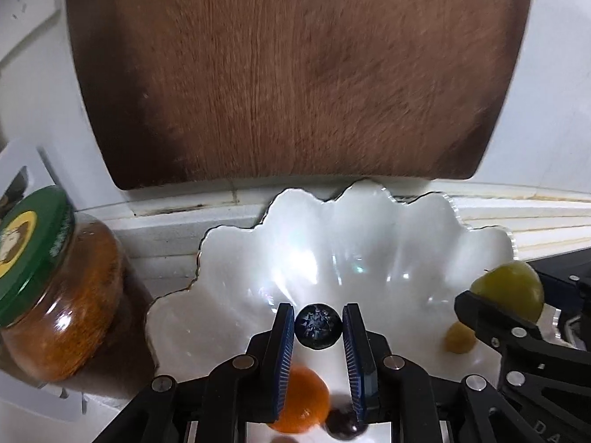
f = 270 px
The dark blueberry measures 2.2 cm across.
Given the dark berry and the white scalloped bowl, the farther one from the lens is the white scalloped bowl.
